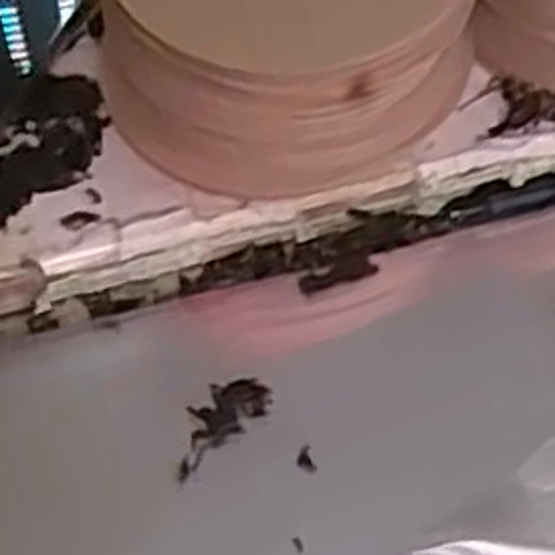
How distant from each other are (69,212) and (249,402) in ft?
0.360

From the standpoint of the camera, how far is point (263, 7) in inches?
21.25

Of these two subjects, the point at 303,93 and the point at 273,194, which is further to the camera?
the point at 273,194

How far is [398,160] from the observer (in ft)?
1.628

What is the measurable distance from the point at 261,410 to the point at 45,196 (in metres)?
0.127

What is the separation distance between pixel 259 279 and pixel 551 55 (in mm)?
158

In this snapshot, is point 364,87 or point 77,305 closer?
point 364,87

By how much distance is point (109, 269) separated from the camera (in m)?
0.487

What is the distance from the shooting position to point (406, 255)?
0.509 meters

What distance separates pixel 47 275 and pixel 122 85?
9.1cm

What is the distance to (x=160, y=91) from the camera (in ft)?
1.542

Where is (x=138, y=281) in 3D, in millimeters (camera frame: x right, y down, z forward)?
(-58, 2, 494)

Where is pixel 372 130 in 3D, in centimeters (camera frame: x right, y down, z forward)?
(3.6, -5.7, 46.0)

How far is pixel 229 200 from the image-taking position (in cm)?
48.5

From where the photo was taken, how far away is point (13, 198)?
487mm

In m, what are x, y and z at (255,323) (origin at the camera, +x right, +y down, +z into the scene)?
(-0.009, 0.019, 0.502)

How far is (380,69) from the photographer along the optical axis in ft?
1.431

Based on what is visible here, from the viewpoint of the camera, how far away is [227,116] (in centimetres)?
45.1

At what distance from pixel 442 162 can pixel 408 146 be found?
2.7 centimetres

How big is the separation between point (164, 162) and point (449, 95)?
0.119 metres

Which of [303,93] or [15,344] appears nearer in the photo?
[303,93]
